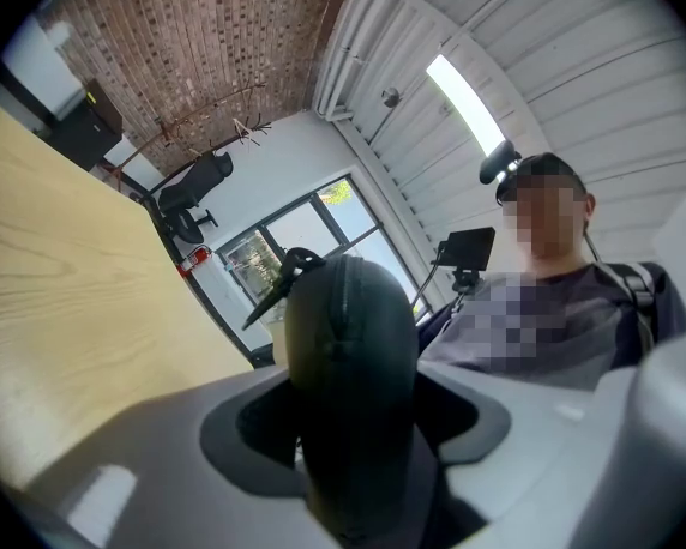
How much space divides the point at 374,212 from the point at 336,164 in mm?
889

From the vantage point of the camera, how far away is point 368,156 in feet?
7.331

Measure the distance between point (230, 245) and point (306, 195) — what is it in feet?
3.770

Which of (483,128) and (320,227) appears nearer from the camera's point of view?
(483,128)

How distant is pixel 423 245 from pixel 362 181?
4.183 ft

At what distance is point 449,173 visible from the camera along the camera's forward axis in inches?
62.30

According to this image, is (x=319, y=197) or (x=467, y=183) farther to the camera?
(x=319, y=197)

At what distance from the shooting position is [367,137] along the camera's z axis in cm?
216.3

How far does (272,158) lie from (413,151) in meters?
1.691

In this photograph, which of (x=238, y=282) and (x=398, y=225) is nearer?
(x=238, y=282)

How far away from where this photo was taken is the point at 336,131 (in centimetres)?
219.9

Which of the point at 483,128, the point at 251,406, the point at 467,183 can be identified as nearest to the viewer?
the point at 251,406

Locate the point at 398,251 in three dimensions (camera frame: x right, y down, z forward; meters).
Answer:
(0.867, -0.367, 2.719)

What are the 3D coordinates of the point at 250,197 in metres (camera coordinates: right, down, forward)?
(-1.088, -0.894, 1.897)

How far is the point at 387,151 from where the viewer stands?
2063 millimetres

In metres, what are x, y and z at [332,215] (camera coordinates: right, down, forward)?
(-0.147, -0.827, 2.445)

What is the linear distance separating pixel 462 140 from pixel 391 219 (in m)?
1.339

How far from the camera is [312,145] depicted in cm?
210.2

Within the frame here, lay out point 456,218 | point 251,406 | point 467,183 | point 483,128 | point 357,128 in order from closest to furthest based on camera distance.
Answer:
point 251,406, point 483,128, point 467,183, point 456,218, point 357,128

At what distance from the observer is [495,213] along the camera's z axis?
1.407 metres

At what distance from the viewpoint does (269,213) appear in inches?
82.92

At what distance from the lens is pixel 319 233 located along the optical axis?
2.383 metres

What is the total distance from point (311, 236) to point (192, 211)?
57.72 inches
